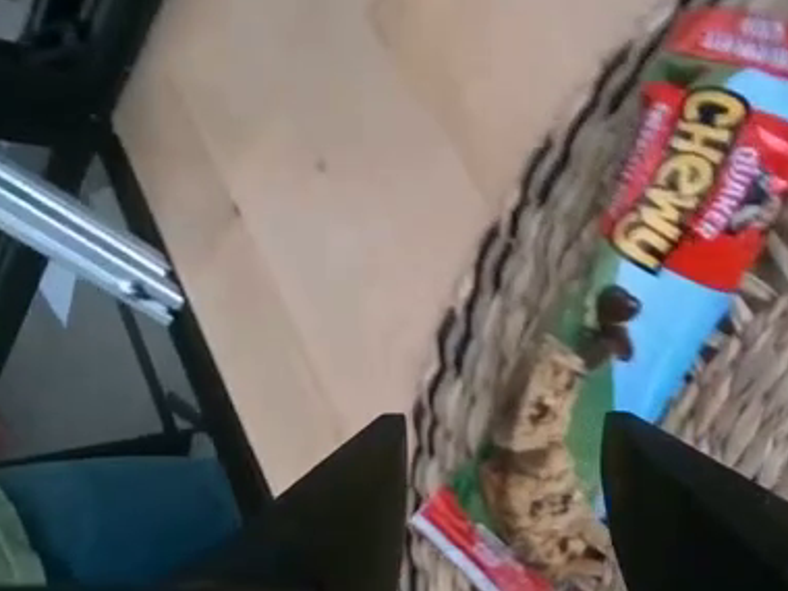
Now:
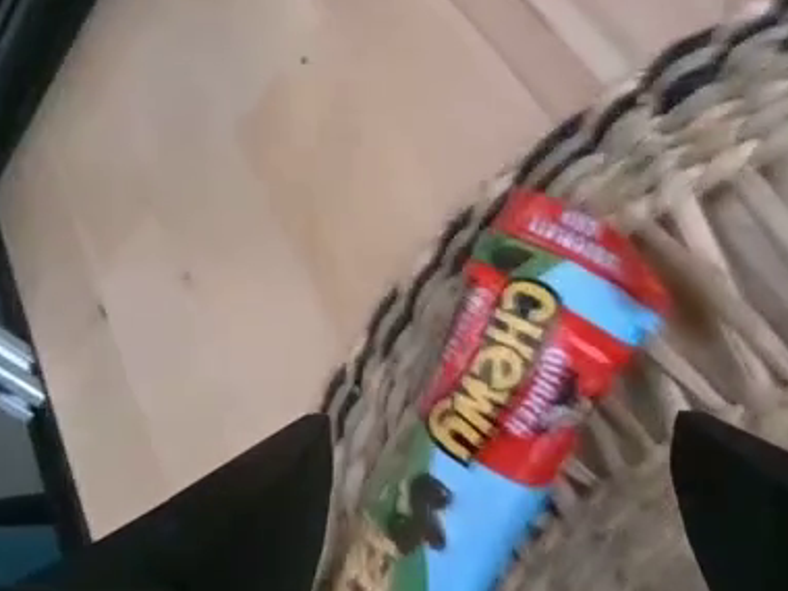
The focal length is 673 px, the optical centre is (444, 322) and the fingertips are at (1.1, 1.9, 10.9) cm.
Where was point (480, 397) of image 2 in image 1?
[668, 205]
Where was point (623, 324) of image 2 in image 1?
out of view
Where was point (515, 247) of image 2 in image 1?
[689, 64]
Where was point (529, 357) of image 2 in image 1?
[717, 161]
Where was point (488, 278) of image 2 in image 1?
[666, 94]
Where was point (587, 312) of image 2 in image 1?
[778, 109]
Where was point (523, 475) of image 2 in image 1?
[713, 279]
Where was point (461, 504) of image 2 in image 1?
[649, 312]
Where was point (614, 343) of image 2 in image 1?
out of view
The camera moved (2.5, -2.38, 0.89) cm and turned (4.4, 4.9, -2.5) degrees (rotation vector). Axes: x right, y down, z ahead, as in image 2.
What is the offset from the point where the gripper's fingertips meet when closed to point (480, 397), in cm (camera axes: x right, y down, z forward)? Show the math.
Match in image 1: (668, 205)
Lens distortion: small
With the camera's turn undone = (668, 205) rotated by (-4.4, -4.9, 2.5) degrees = (607, 268)
Disparity in y = 268 - 397 = -129 px
Pixels from centre = 268 - 322 = -54 px
Depth = (focal length × move down - pixels from centre × move ahead) / disparity = (673 × (-2.38) - (-54) × 0.89) / (-129) = (-1601.74 - (-48.06)) / (-129) = -1553.68 / (-129) = 12.0 cm
Right of the camera = (x - centre x) × depth / focal length = (480 - 444) × 12.0 / 673 = 0.6 cm
Down from the camera = (y - centre y) × depth / focal length = (397 - 322) × 12.0 / 673 = 1.3 cm
From the fingertips = (right, down, depth) - fingertips = (0.6, 1.3, 12.0) - (1.1, 1.9, 10.9) = (-0.5, -0.6, 1.1) cm
Would the fingertips close on that exact spot? maybe
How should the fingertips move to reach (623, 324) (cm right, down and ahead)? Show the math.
Match in image 1: out of view, so can't triangulate
Estimated depth ≈ 11.9 cm
Right of the camera = (x - centre x) × depth / focal length = (623 - 444) × 11.9 / 673 = 3.2 cm
Down from the camera = (y - centre y) × depth / focal length = (324 - 322) × 11.9 / 673 = 0.0 cm
From the fingertips = (right, down, depth) - fingertips = (3.2, 0.0, 11.9) - (1.1, 1.9, 10.9) = (2.1, -1.9, 1.0) cm
Would the fingertips close on that exact spot? no
